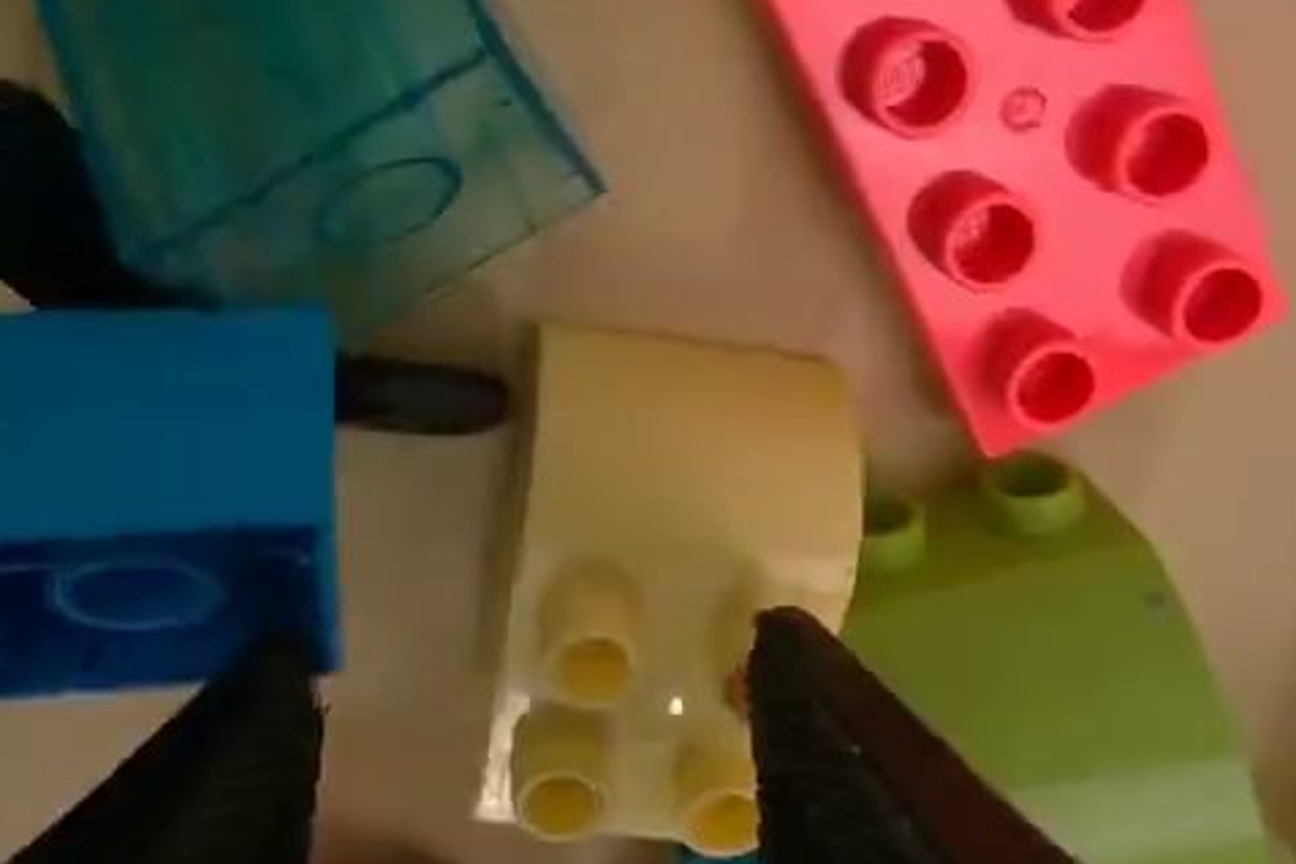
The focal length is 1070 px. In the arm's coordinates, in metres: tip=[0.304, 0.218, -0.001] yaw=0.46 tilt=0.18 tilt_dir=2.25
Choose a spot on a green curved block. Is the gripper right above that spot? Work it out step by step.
Green curved block: pixel (1080, 675)
Where the gripper would land: (536, 675)
Offset right in the picture ~ 0.051 m
Offset up in the picture ~ -0.004 m
Picture right, in the arm's axes = (cos(yaw), sin(yaw)) = (cos(0.46), sin(0.46)) = (0.896, 0.444)
Picture up, in the arm's axes = (-sin(yaw), cos(yaw)) = (-0.444, 0.896)
Move = offset right * picture right + offset up * picture up = 0.051 * (0.896, 0.444) + (-0.004) * (-0.444, 0.896) = (0.047, 0.019) m
New position = tip + move = (0.304, 0.218) + (0.047, 0.019) = (0.351, 0.237) m
Length of the move = sqrt(0.047**2 + 0.019**2) = 0.051 m
Lined up (within 0.02 m)? 0.051 >= 0.02, so no
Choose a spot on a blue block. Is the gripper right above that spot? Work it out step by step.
Blue block: pixel (107, 490)
Where the gripper would land: (536, 675)
Offset right in the picture ~ -0.032 m
Offset up in the picture ~ 0.023 m
Picture right, in the arm's axes = (cos(yaw), sin(yaw)) = (cos(0.46), sin(0.46)) = (0.896, 0.444)
Picture up, in the arm's axes = (-sin(yaw), cos(yaw)) = (-0.444, 0.896)
Move = offset right * picture right + offset up * picture up = -0.032 * (0.896, 0.444) + 0.023 * (-0.444, 0.896) = (-0.039, 0.006) m
New position = tip + move = (0.304, 0.218) + (-0.039, 0.006) = (0.265, 0.224) m
Length of the move = sqrt((-0.039)**2 + 0.006**2) = 0.039 m
Lined up (within 0.02 m)? 0.039 >= 0.02, so no
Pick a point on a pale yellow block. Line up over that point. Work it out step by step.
Pale yellow block: pixel (696, 474)
Where the gripper would land: (536, 675)
Offset right in the picture ~ 0.014 m
Offset up in the picture ~ 0.017 m
Picture right, in the arm's axes = (cos(yaw), sin(yaw)) = (cos(0.46), sin(0.46)) = (0.896, 0.444)
Picture up, in the arm's axes = (-sin(yaw), cos(yaw)) = (-0.444, 0.896)
Move = offset right * picture right + offset up * picture up = 0.014 * (0.896, 0.444) + 0.017 * (-0.444, 0.896) = (0.005, 0.021) m
New position = tip + move = (0.304, 0.218) + (0.005, 0.021) = (0.309, 0.239) m
Length of the move = sqrt(0.005**2 + 0.021**2) = 0.022 m
Lined up already (within 0.02 m)? 0.022 >= 0.02, so no
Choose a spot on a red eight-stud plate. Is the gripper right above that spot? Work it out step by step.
Red eight-stud plate: pixel (1014, 63)
Where the gripper would land: (536, 675)
Offset right in the picture ~ 0.041 m
Offset up in the picture ~ 0.052 m
Picture right, in the arm's axes = (cos(yaw), sin(yaw)) = (cos(0.46), sin(0.46)) = (0.896, 0.444)
Picture up, in the arm's axes = (-sin(yaw), cos(yaw)) = (-0.444, 0.896)
Move = offset right * picture right + offset up * picture up = 0.041 * (0.896, 0.444) + 0.052 * (-0.444, 0.896) = (0.014, 0.065) m
New position = tip + move = (0.304, 0.218) + (0.014, 0.065) = (0.318, 0.283) m
Length of the move = sqrt(0.014**2 + 0.065**2) = 0.066 m
Lined up (within 0.02 m)? 0.066 >= 0.02, so no
